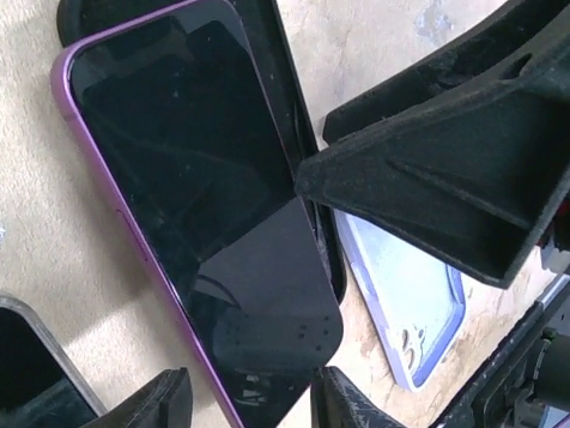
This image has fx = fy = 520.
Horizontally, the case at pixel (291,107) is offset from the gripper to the right.
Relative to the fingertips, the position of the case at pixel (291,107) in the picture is higher.
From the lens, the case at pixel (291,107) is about 19.4 centimeters away.
